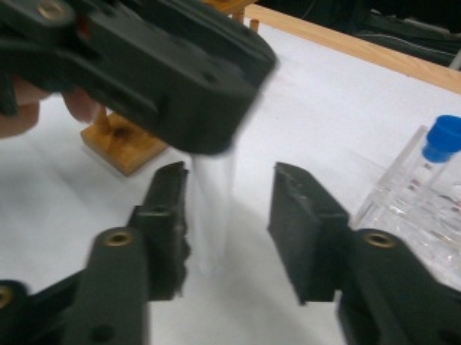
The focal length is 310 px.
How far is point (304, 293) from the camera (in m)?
0.104
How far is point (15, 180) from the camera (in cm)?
27.8
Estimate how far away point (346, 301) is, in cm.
9.3
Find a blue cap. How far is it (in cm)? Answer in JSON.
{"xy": [451, 132], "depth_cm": 14.0}
